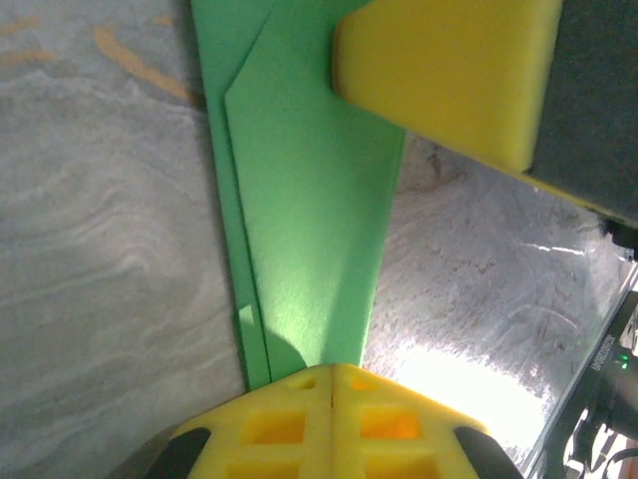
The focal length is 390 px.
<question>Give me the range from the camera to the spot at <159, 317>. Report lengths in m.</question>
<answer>0.065</answer>
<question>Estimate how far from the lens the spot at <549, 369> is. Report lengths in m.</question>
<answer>0.228</answer>
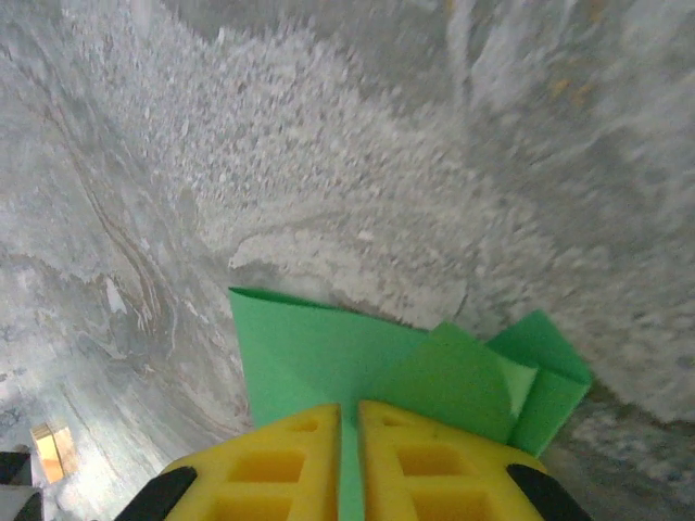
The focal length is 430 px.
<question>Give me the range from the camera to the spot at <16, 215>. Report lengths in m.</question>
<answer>0.301</answer>
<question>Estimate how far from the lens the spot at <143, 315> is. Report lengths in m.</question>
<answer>0.175</answer>
